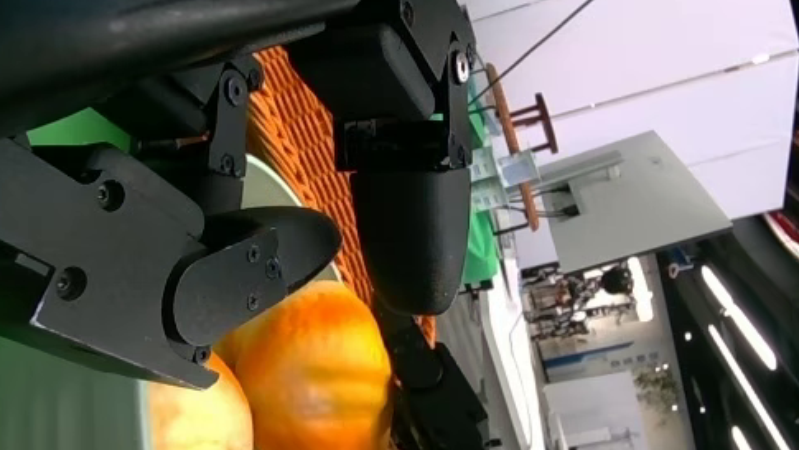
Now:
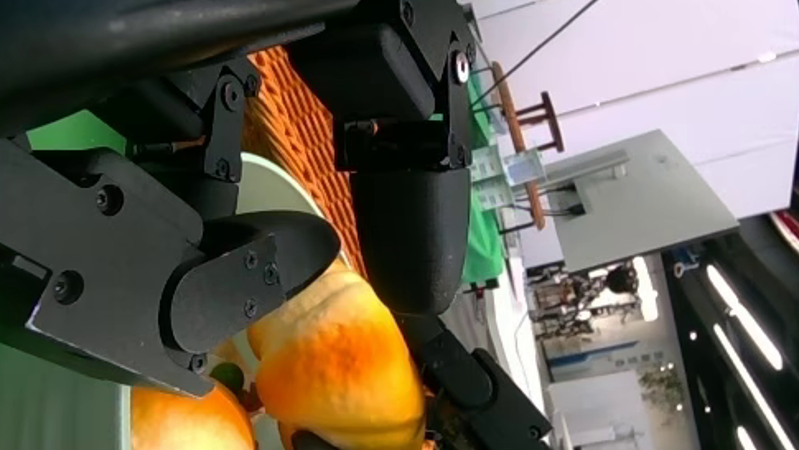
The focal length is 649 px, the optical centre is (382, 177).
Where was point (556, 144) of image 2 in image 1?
[549, 145]
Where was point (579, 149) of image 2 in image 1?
[573, 150]
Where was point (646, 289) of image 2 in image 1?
[641, 289]
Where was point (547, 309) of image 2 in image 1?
[543, 309]
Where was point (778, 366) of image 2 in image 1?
[772, 367]
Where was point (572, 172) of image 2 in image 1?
[566, 173]
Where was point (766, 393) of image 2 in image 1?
[761, 393]
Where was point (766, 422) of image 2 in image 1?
[761, 422]
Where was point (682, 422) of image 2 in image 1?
[678, 423]
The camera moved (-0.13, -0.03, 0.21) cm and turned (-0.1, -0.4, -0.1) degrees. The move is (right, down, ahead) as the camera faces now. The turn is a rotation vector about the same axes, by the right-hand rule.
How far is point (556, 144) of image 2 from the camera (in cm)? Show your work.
Same point in image 1: (549, 145)
Lens distortion: small
Corrected for the turn = (549, 145) rotated by (0.1, 0.4, 0.1) degrees = (554, 144)
Shift in x = 554 - 556 = -2 px, too small to triangulate
Depth ≈ 130.3 cm
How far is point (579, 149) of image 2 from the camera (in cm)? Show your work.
Same point in image 1: (573, 150)
Lens distortion: small
Corrected for the turn = (573, 150) rotated by (0.1, 0.4, 0.1) degrees = (578, 149)
Shift in x = 578 - 579 = -1 px, too small to triangulate
Depth ≈ 215.7 cm
